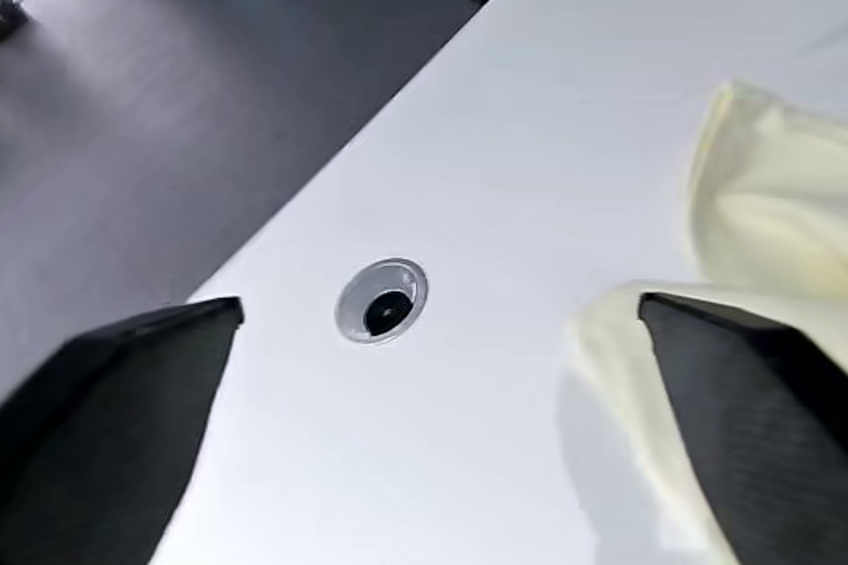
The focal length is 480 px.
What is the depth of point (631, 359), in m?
0.213
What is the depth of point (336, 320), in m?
0.299
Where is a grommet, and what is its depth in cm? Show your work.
Pixel: (381, 301)
Edges: (346, 337), (418, 266)
Size in the image = sqrt((418 - 346)^2 + (337 - 266)^2) = 101 px
True size ≈ 6.1 cm
Depth = focal length * true size / size in the image = 480 * 6.1 / 101 = 29.0 cm
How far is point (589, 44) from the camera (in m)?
0.369
